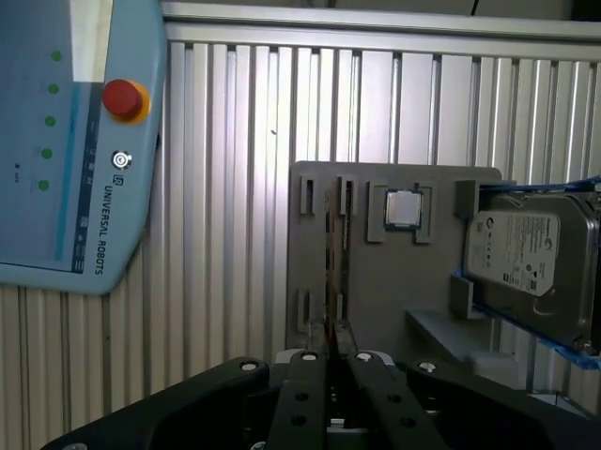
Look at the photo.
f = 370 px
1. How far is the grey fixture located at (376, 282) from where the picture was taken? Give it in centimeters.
36.1
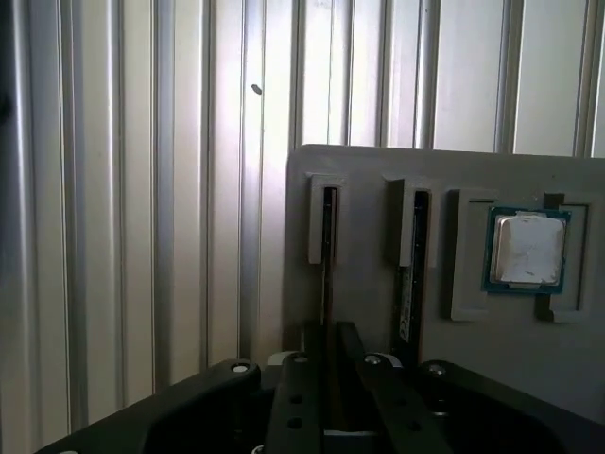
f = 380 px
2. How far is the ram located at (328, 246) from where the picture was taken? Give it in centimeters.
16.5
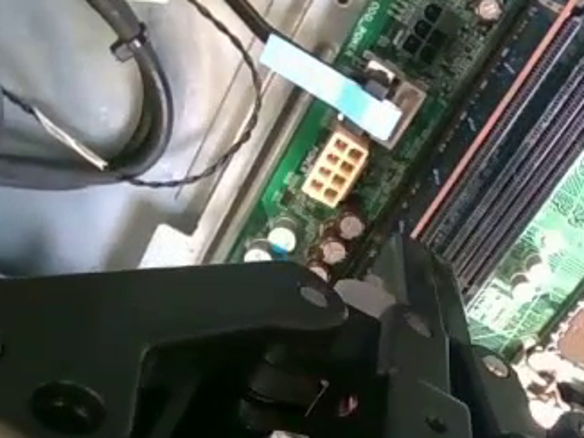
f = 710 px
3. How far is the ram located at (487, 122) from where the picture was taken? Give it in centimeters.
15.4
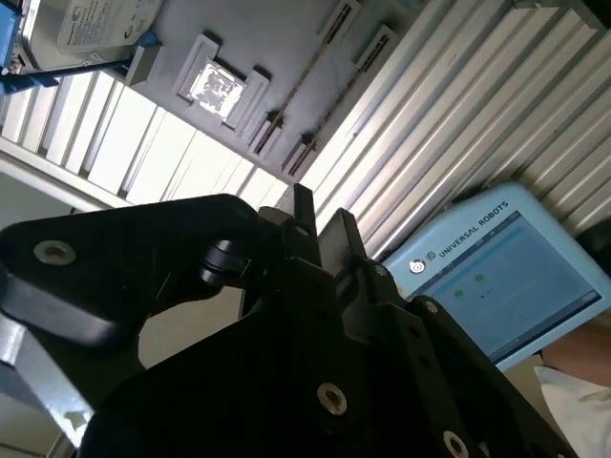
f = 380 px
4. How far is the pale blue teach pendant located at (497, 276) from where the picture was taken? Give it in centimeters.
39.7
